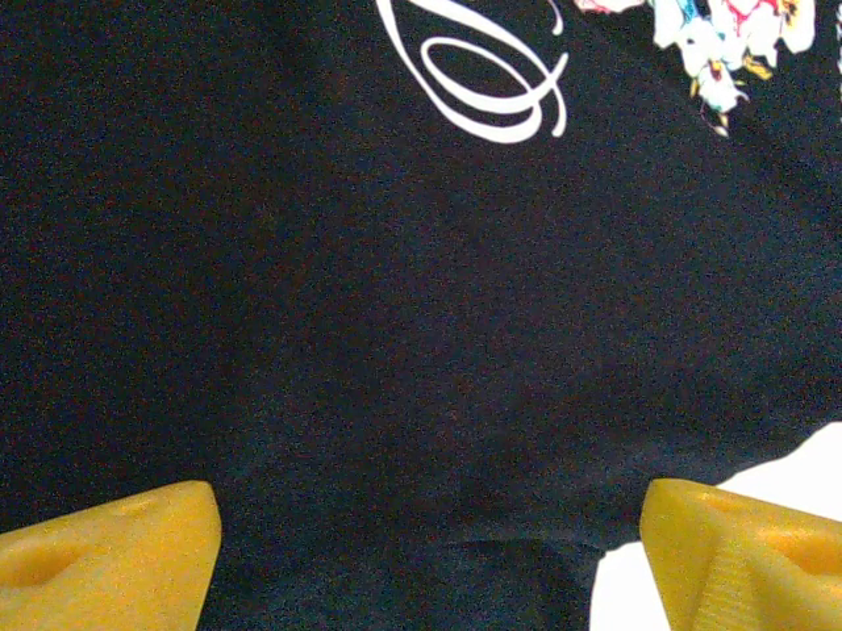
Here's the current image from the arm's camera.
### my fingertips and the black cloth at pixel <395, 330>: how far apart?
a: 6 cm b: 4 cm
a

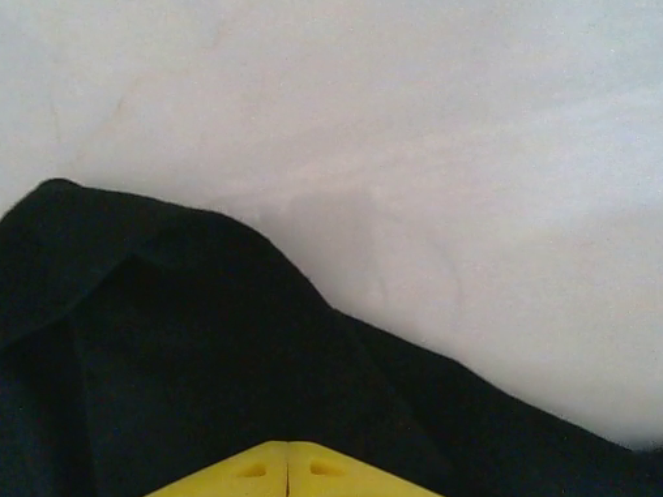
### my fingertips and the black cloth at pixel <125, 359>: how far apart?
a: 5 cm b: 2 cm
a

